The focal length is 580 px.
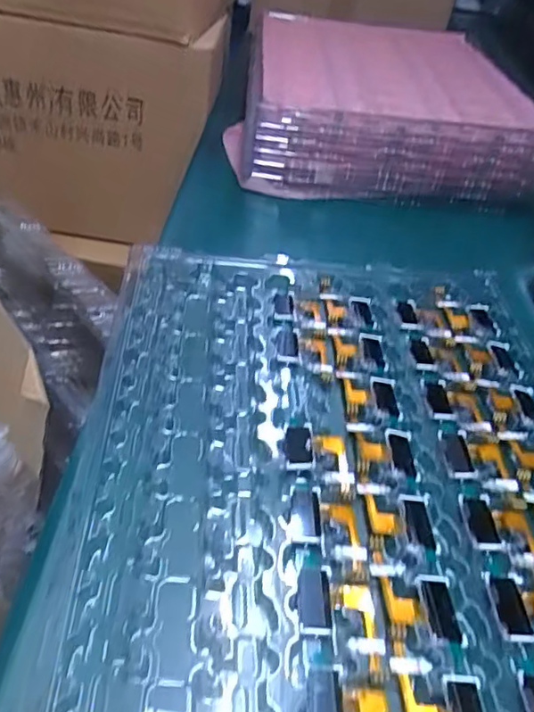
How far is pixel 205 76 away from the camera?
2.129ft

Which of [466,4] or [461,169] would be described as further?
[466,4]

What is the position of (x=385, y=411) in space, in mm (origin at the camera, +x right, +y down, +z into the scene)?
(74, 35, 370)

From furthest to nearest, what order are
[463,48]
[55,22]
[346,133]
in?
[463,48], [55,22], [346,133]

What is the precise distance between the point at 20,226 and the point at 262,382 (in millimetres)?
424

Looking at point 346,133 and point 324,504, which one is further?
point 346,133

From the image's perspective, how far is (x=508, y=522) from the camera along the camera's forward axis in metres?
0.320

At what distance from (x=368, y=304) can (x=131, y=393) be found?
0.654 feet

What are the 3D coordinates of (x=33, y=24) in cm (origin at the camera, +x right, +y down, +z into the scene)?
(-26.4, -37.4, 63.9)

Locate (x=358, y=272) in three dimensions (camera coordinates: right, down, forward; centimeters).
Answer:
(7.4, -6.7, 47.4)

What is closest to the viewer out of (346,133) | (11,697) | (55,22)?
(11,697)

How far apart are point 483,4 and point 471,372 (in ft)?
4.582

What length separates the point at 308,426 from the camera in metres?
0.352

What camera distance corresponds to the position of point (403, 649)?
264 millimetres

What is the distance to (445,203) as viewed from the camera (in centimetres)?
60.1

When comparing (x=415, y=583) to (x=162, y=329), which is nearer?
(x=415, y=583)

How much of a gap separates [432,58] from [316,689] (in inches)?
31.29

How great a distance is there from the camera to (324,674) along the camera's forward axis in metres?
0.251

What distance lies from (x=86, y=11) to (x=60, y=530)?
594 mm

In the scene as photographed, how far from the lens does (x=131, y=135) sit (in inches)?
27.44

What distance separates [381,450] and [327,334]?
11.0 centimetres

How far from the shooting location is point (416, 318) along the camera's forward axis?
0.449 metres

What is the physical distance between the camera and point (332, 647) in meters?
0.260
